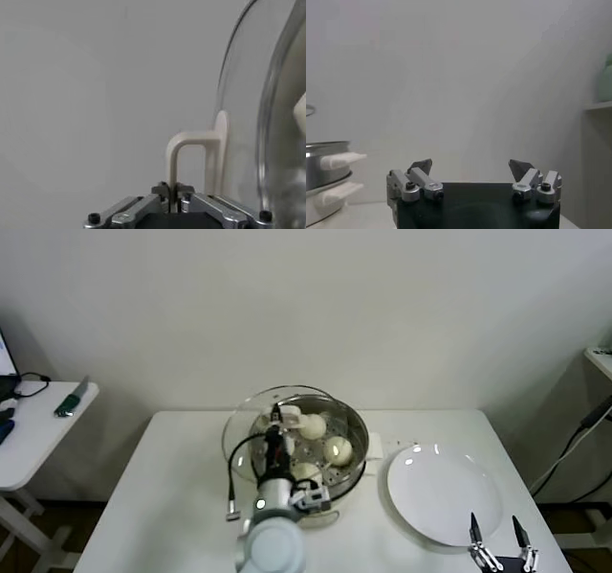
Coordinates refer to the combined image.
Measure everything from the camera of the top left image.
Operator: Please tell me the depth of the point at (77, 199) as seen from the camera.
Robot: 578 mm.
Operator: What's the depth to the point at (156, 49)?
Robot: 531 mm.
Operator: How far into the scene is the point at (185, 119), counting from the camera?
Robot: 540 mm.
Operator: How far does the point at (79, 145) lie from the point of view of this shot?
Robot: 562 mm.
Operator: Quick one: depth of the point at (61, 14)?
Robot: 538 mm.
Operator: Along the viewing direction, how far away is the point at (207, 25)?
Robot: 518 mm.
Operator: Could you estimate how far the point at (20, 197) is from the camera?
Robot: 587 mm.
